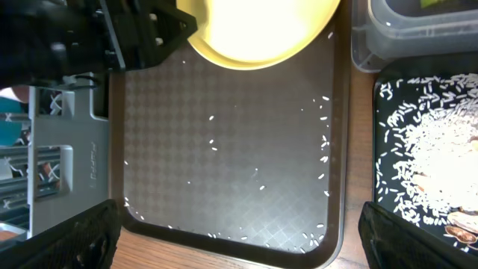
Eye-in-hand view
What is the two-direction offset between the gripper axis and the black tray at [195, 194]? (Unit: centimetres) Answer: Left by 5 centimetres; down by 12 centimetres.
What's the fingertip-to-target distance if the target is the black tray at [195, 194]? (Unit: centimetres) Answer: 22 centimetres.
